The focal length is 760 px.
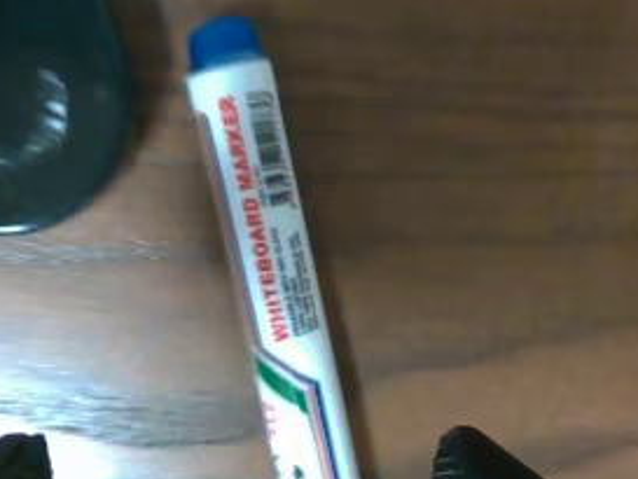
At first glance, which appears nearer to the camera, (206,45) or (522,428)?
(206,45)

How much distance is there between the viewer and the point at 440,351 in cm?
15.8

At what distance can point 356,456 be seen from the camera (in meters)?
0.158

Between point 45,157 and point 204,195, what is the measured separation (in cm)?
3.3

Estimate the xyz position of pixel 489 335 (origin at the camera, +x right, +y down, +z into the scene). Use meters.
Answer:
(0.034, 0.019, 0.159)

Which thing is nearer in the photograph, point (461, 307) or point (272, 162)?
point (272, 162)

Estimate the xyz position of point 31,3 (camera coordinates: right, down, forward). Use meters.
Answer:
(-0.050, -0.041, 0.125)

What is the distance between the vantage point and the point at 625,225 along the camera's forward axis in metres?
0.160

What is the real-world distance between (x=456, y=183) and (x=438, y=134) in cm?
1.0

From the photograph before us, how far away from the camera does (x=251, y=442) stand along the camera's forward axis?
0.509ft

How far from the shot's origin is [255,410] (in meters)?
0.154

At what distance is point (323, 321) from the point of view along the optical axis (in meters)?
0.143

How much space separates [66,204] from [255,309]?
3.9 centimetres

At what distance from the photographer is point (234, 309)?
15.2cm

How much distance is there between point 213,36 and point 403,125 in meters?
0.042

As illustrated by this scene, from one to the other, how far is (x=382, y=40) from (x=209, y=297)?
6.1 centimetres

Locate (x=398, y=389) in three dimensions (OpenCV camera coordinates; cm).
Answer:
(1.6, 3.0, 15.8)

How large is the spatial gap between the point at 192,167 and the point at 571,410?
0.092 metres

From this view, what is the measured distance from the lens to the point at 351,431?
0.516ft

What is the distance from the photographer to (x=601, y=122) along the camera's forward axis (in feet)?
0.516

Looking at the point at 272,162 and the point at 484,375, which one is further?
the point at 484,375
